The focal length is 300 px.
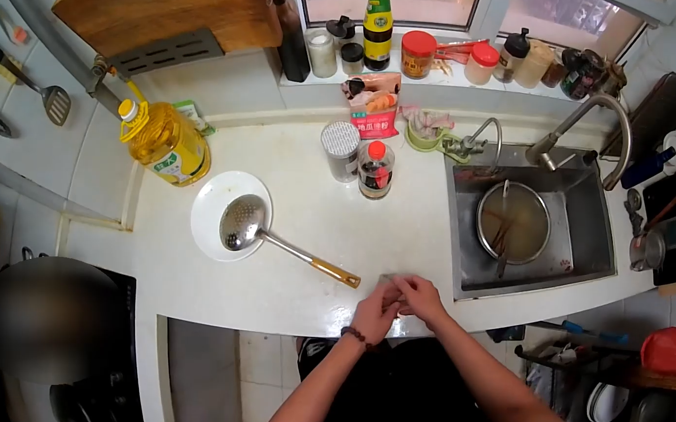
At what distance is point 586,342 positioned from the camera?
91.6 cm

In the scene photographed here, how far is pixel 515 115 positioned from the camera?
71.9 cm

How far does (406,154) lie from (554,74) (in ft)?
1.62

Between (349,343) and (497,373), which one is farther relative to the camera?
(349,343)

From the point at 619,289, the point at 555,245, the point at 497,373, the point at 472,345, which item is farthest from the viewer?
the point at 555,245

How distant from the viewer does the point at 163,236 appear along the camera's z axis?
0.78 meters

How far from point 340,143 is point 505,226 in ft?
1.95

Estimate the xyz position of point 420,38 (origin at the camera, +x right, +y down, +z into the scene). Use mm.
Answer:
(180, -393, 585)

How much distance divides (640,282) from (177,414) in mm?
1635

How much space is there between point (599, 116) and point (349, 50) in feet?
2.72

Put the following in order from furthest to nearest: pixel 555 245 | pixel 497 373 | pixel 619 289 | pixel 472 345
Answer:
1. pixel 555 245
2. pixel 619 289
3. pixel 472 345
4. pixel 497 373

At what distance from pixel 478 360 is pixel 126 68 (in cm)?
86.0

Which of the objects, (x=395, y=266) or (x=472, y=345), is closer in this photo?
(x=472, y=345)

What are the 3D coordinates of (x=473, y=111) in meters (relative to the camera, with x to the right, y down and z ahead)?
(0.363, -0.267, 0.719)

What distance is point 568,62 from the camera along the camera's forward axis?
0.52 meters

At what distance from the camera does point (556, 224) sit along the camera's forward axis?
34.85 inches

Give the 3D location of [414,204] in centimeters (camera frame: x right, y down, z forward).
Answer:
(19.9, -1.7, 76.5)

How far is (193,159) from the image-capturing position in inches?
28.74

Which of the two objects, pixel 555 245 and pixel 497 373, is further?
pixel 555 245

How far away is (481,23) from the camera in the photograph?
1.945ft

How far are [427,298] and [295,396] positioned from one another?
0.971 ft

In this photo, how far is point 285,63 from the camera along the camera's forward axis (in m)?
0.64

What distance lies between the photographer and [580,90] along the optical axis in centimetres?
58.7
